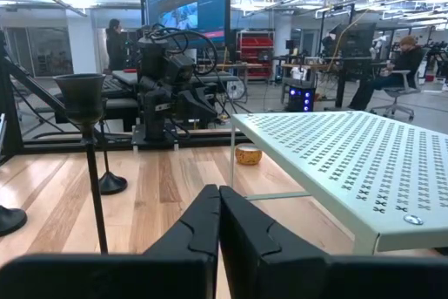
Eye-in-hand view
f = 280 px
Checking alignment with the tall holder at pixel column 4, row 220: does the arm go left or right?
left
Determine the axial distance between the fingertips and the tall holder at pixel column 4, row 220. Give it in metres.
about 0.248 meters
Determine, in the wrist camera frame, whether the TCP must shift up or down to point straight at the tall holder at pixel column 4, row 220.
down
